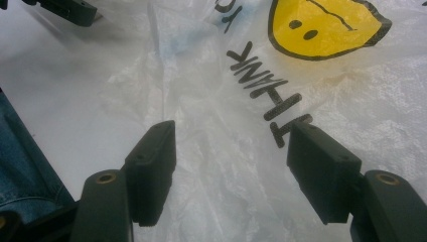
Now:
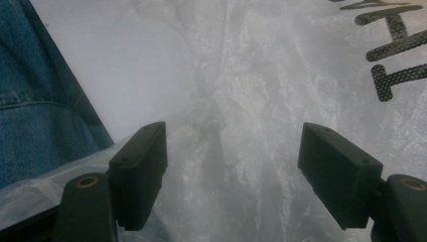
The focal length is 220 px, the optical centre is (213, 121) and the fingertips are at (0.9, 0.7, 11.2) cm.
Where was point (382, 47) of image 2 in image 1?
[271, 110]
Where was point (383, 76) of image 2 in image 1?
[277, 129]
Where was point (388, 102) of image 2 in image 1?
[283, 147]
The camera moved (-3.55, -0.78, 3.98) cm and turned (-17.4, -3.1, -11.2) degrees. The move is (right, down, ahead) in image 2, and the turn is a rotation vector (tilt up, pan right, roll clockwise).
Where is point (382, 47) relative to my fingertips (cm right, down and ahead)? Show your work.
In image 1: (271, 110)
Lens distortion: small
Corrected for the turn = (271, 110) rotated by (17.4, 3.1, 11.2) degrees = (296, 53)
Parallax in x = 296 - 382 = -86 px
Pixels from centre = 296 - 213 = 83 px
Depth = (focal length × move right - pixels from centre × move ahead) / parallax = (220 × (-3.55) - 83 × 3.98) / (-86) = (-781 - 330.34) / (-86) = -1111.34 / (-86) = 12.9 cm
Right of the camera = (x - centre x) × depth / focal length = (382 - 213) × 12.9 / 220 = 9.9 cm
Down from the camera = (y - centre y) × depth / focal length = (47 - 121) × 12.9 / 220 = -4.3 cm
Offset = (right, down, depth) - fingertips = (9.9, -4.3, 12.9) - (0.9, 0.7, 11.2) = (9.0, -5.0, 1.7) cm
Between the fingers? no
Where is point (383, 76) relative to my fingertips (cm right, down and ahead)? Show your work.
In image 1: (277, 129)
Lens distortion: small
Corrected for the turn = (277, 129) rotated by (17.4, 3.1, 11.2) degrees = (296, 75)
Parallax in x = 296 - 383 = -87 px
Pixels from centre = 296 - 213 = 83 px
Depth = (focal length × move right - pixels from centre × move ahead) / parallax = (220 × (-3.55) - 83 × 3.98) / (-87) = (-781 - 330.34) / (-87) = -1111.34 / (-87) = 12.8 cm
Right of the camera = (x - centre x) × depth / focal length = (383 - 213) × 12.8 / 220 = 9.9 cm
Down from the camera = (y - centre y) × depth / focal length = (76 - 121) × 12.8 / 220 = -2.6 cm
Offset = (right, down, depth) - fingertips = (9.9, -2.6, 12.8) - (0.9, 0.7, 11.2) = (9.0, -3.3, 1.6) cm
Between the fingers? no
